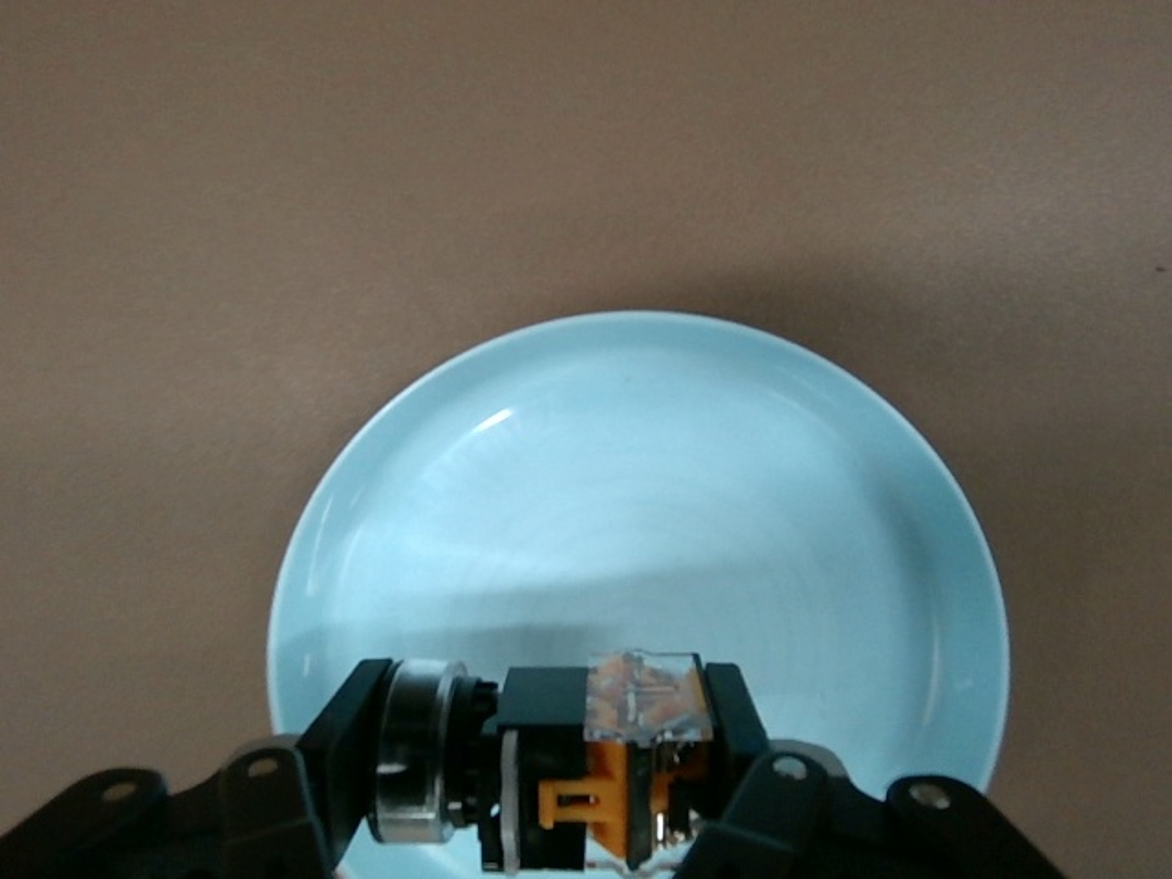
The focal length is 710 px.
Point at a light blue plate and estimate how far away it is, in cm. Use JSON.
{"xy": [645, 480], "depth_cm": 18.5}
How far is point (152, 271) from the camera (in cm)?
18.6
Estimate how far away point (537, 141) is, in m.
0.181
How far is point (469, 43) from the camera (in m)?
0.178
